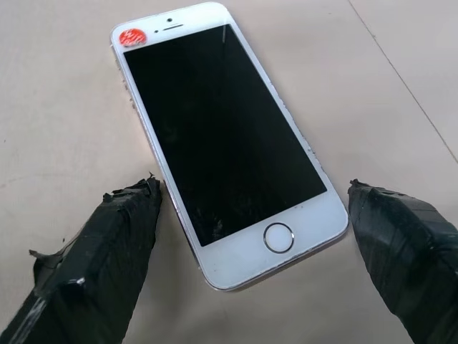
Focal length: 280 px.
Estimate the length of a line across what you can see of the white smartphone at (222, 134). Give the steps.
Actual size ≈ 5.6 cm
Edge pixels: (158, 165), (284, 105)
Size in the image = √((284 − 158)² + (165 − 105)²) = 140 px
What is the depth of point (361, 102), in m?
0.127
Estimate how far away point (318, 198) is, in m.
0.102
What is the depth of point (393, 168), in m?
0.114
